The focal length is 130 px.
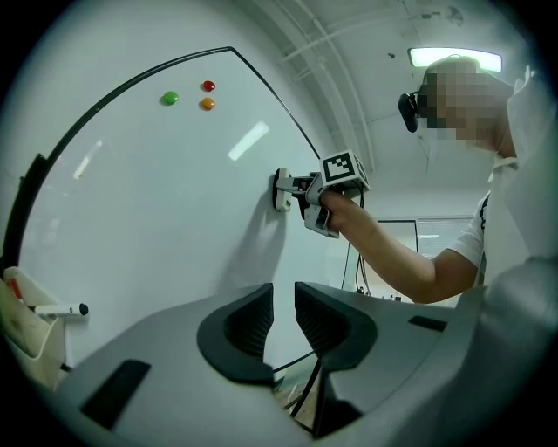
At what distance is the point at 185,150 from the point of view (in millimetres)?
186

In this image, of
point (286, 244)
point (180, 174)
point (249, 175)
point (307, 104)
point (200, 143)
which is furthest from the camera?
point (307, 104)

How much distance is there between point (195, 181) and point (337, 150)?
269.8 centimetres

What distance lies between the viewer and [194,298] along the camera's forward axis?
18.7 centimetres

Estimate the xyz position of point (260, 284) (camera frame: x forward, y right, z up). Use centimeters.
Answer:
(29.5, -4.9, -15.3)

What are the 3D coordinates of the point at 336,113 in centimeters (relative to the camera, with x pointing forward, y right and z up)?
(151.3, 80.4, 156.6)

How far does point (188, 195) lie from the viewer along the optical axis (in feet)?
0.637

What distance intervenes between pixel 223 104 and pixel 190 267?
1.168 feet

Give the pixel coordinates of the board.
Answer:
(148, 200)

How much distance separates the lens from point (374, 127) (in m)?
1.606

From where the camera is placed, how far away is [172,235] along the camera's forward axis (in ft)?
0.565

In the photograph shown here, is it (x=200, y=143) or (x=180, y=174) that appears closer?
(x=180, y=174)

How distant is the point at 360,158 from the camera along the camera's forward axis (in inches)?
79.40

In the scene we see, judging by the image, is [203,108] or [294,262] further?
[294,262]

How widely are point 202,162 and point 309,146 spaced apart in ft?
1.539

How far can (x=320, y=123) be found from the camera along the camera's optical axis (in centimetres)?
165.6

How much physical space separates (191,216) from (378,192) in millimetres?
2775

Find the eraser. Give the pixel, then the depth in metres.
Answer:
(282, 189), 0.314 metres

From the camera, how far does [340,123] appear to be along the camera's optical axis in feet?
5.362
